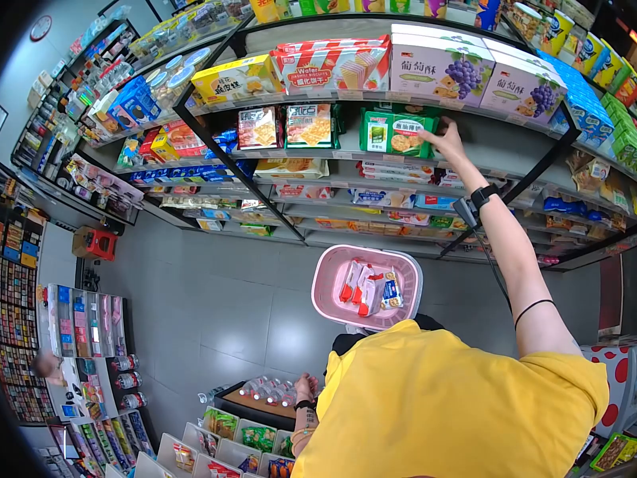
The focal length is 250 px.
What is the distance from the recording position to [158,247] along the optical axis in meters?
1.93

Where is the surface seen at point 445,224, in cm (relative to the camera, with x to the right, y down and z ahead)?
(57.9, -6.5, 101.4)

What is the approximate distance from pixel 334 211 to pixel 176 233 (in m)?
1.52

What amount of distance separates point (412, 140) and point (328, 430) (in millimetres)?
622

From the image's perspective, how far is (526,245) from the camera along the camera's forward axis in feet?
1.08

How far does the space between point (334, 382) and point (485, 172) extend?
652mm

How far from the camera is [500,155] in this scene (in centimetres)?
56.4

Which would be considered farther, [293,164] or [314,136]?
[293,164]

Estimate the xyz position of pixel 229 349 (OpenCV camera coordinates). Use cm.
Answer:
(-69.2, 83.8, 165.5)

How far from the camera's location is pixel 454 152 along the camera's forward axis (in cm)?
44.0

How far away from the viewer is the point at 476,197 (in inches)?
16.68

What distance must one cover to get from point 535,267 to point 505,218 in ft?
0.38

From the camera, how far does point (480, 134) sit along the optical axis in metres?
0.59

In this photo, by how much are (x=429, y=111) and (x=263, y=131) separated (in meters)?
0.45

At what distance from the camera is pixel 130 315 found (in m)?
1.85

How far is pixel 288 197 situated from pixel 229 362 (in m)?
1.38

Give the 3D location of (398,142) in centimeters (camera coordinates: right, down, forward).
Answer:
(19.5, -23.9, 54.8)

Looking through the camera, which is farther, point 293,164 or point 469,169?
point 293,164

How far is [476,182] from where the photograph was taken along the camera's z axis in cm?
41.9

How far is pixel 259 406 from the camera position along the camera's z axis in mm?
1149
